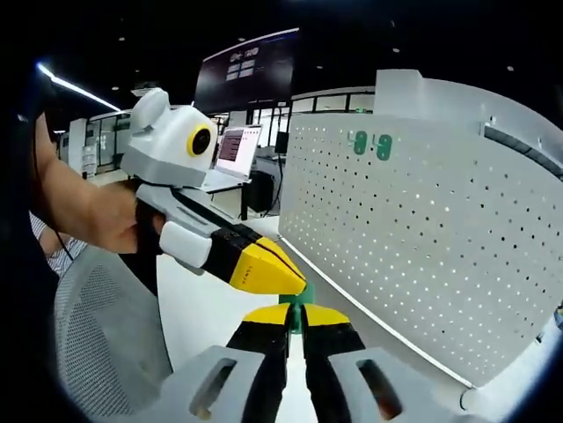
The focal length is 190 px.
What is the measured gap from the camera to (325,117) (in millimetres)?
367

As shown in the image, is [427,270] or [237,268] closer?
[237,268]

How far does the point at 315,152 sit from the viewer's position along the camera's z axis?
0.411m

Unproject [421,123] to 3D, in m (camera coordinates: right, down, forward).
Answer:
(0.194, -0.139, 0.204)

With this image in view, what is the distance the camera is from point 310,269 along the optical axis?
1.520 feet

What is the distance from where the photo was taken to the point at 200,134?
0.122 m

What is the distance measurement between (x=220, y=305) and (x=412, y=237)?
36.2cm

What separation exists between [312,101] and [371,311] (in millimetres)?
4956

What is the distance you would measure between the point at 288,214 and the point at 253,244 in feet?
1.369

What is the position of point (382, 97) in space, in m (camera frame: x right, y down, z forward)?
(1.386, -1.844, 2.212)

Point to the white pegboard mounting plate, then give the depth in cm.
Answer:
(422, 238), 23.4 cm

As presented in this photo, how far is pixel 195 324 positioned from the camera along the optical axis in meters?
0.255

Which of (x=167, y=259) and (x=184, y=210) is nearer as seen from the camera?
(x=184, y=210)

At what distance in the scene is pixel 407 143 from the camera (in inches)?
9.16

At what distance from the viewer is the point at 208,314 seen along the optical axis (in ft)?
0.936

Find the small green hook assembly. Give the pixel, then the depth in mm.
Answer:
[296, 315], 108 mm

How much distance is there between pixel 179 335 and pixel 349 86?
447.2cm

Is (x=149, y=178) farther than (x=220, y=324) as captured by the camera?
No

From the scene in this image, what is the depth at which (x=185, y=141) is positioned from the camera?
112 mm
